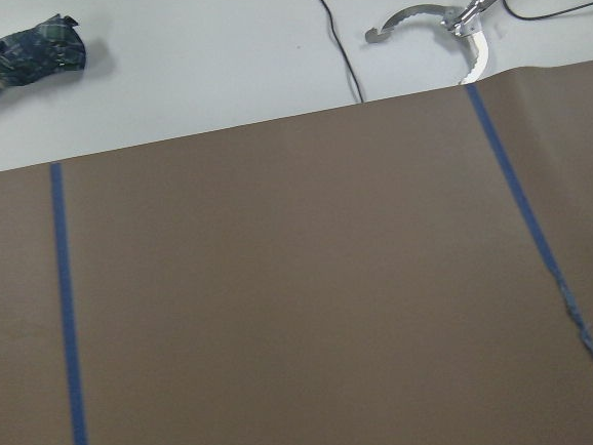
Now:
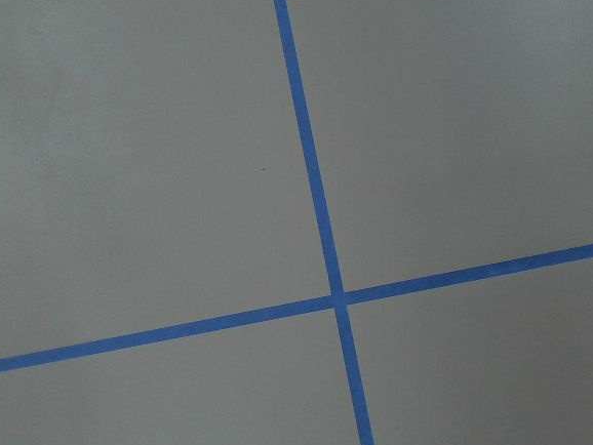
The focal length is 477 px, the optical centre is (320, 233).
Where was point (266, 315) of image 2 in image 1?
out of view
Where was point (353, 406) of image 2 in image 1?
out of view
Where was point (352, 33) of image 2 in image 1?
[137, 359]
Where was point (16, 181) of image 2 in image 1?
out of view
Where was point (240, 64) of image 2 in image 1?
[15, 395]
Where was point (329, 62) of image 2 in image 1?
[110, 391]
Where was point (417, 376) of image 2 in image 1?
out of view
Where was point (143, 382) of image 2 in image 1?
out of view
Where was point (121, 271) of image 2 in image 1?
out of view
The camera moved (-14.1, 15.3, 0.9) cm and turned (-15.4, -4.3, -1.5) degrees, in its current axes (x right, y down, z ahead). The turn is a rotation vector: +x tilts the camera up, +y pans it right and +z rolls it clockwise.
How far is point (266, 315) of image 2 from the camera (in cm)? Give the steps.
Match in image 1: out of view, so can't triangulate
Depth: about 37.0 cm
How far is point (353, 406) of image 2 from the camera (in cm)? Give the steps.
Match in image 1: out of view, so can't triangulate
Depth: about 36.1 cm
